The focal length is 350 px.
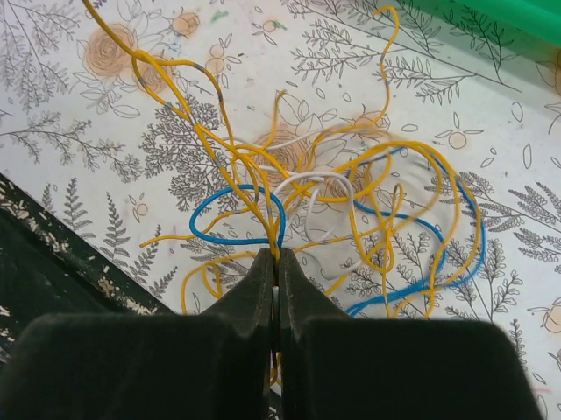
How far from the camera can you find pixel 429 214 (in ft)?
0.597

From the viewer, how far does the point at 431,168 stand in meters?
0.185

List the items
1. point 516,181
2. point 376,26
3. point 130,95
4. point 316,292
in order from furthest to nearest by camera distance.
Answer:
point 130,95, point 376,26, point 516,181, point 316,292

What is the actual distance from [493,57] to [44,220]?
1.010ft

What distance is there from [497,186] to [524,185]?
13mm

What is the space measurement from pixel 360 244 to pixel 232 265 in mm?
73

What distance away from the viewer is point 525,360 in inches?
6.48

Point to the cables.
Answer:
(333, 188)

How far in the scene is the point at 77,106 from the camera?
0.767 ft

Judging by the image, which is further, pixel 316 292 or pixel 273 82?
pixel 273 82

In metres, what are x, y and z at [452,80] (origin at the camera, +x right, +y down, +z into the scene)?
(0.095, -0.074, 0.189)

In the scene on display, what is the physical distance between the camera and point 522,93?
0.593ft

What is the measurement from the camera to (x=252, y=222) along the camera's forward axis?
19.9cm

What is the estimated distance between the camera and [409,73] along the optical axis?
0.635ft

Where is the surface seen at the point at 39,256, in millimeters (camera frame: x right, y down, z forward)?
(-163, 29, 231)

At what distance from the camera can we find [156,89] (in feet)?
0.734

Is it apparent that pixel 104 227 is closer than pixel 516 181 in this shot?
No

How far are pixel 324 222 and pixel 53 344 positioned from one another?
166 mm
